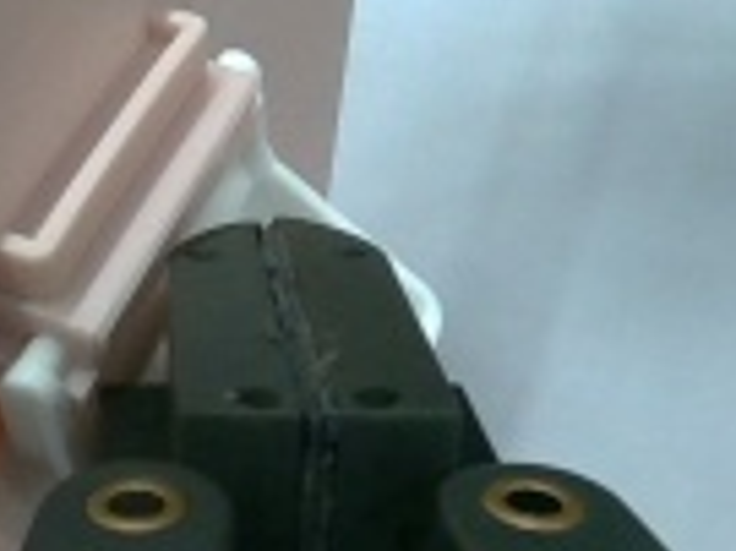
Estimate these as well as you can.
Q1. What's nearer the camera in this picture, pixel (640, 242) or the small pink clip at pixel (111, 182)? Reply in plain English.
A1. The small pink clip at pixel (111, 182) is nearer.

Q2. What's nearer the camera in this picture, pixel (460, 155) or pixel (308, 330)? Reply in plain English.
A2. Pixel (308, 330) is nearer.

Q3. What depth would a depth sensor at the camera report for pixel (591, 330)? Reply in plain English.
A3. It's about 10.3 inches away.

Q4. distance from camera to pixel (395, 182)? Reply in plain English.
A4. Estimated at 11.3 inches.

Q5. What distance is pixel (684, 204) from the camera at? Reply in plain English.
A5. Pixel (684, 204) sits about 11.5 inches away.

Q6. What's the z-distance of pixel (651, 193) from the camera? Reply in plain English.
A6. 11.6 inches from the camera.

